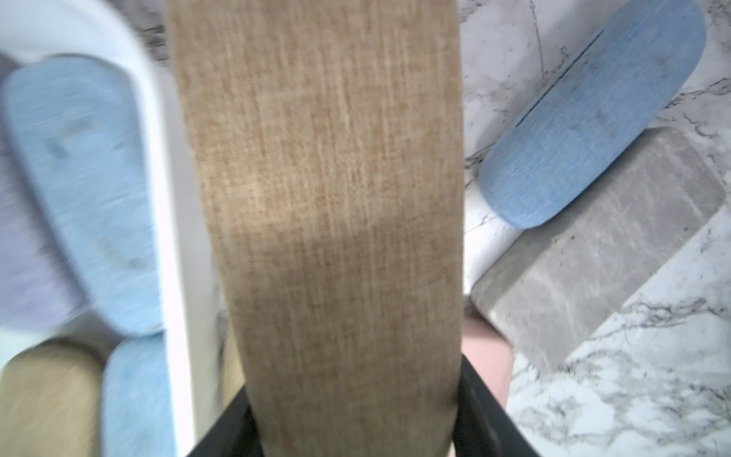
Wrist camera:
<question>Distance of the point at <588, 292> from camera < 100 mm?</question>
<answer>no</answer>
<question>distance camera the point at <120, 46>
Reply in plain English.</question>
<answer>The point at <120, 46> is at a depth of 115 mm.</answer>
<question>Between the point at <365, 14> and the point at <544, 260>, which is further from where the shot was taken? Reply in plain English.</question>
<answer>Between the point at <544, 260> and the point at <365, 14>, the more distant from the lens is the point at <544, 260>.</answer>
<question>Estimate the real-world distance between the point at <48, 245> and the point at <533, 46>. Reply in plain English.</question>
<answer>The distance separating the point at <48, 245> and the point at <533, 46> is roughly 330 mm.</answer>
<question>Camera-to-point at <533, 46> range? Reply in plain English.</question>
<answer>In camera coordinates, the point at <533, 46> has a depth of 189 mm.</answer>
